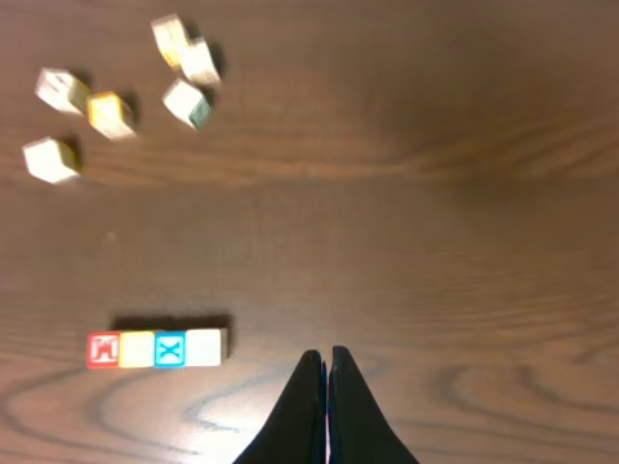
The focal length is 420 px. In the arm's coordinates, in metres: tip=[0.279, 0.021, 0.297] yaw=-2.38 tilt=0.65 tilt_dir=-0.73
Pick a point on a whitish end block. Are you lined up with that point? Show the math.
Whitish end block: pixel (206, 340)
Going straight down, the gripper lands at: (339, 336)
Offset right in the image: about -0.117 m
Offset up in the image: about -0.004 m
Image right, in the arm's axes = (cos(yaw), sin(yaw)) = (cos(-2.38), sin(-2.38)) = (-0.724, -0.690)
Image up, in the arm's axes = (-sin(yaw), cos(yaw)) = (0.690, -0.724)
Move = offset right * image right + offset up * image up = -0.117 * (-0.724, -0.690) + (-0.004) * (0.690, -0.724) = (0.082, 0.084) m
Goal = tip + move = (0.279, 0.021) + (0.082, 0.084) = (0.361, 0.105) m
Distance to move = sqrt(0.082^2 + 0.084^2) = 0.117 m
Lined up (within 0.02 m)? 0.117 >= 0.02, so no
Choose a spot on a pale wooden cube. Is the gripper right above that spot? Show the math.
Pale wooden cube: pixel (52, 160)
Going straight down, the gripper lands at: (339, 336)
Offset right in the image: about -0.282 m
Offset up in the image: about 0.167 m
Image right, in the arm's axes = (cos(yaw), sin(yaw)) = (cos(-2.38), sin(-2.38)) = (-0.724, -0.690)
Image up, in the arm's axes = (-sin(yaw), cos(yaw)) = (0.690, -0.724)
Move = offset right * image right + offset up * image up = -0.282 * (-0.724, -0.690) + 0.167 * (0.690, -0.724) = (0.319, 0.074) m
Goal = tip + move = (0.279, 0.021) + (0.319, 0.074) = (0.598, 0.095) m
Distance to move = sqrt(0.319^2 + 0.074^2) = 0.327 m
Lined up (within 0.02 m)? 0.327 >= 0.02, so no
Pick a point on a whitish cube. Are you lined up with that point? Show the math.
Whitish cube: pixel (169, 30)
Going straight down, the gripper lands at: (339, 336)
Offset right in the image: about -0.173 m
Offset up in the image: about 0.306 m
Image right, in the arm's axes = (cos(yaw), sin(yaw)) = (cos(-2.38), sin(-2.38)) = (-0.724, -0.690)
Image up, in the arm's axes = (-sin(yaw), cos(yaw)) = (0.690, -0.724)
Move = offset right * image right + offset up * image up = -0.173 * (-0.724, -0.690) + 0.306 * (0.690, -0.724) = (0.336, -0.102) m
Goal = tip + move = (0.279, 0.021) + (0.336, -0.102) = (0.615, -0.081) m
Distance to move = sqrt(0.336^2 + (-0.102)^2) = 0.351 m
Lined up (within 0.02 m)? 0.351 >= 0.02, so no
